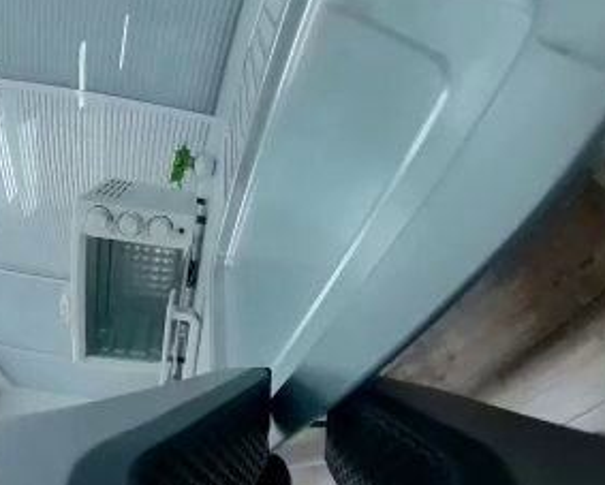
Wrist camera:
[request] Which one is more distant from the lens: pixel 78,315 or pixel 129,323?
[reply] pixel 129,323
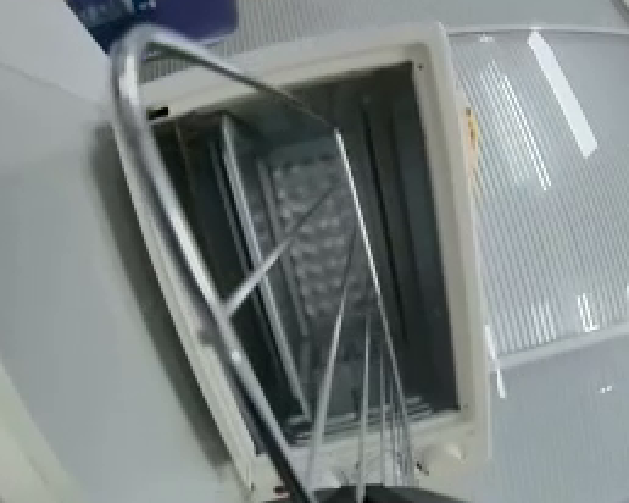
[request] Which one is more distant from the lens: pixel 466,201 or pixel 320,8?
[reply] pixel 320,8
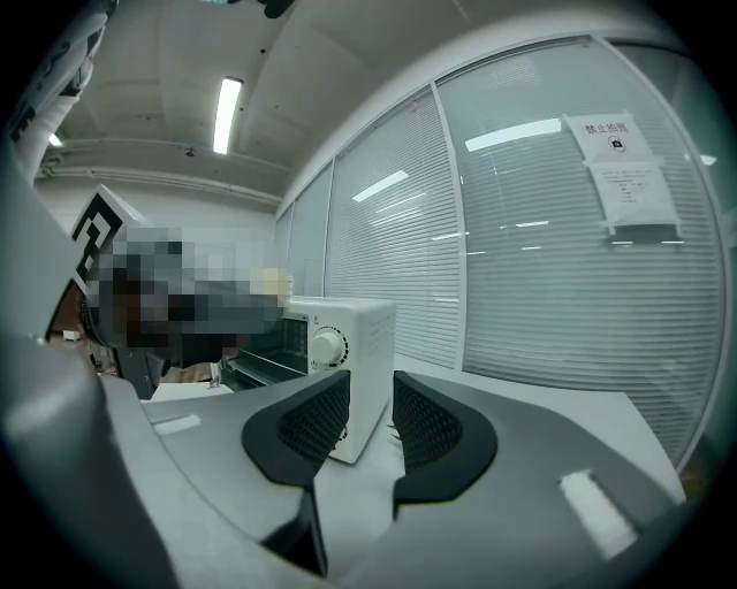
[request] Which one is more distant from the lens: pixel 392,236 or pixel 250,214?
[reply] pixel 250,214
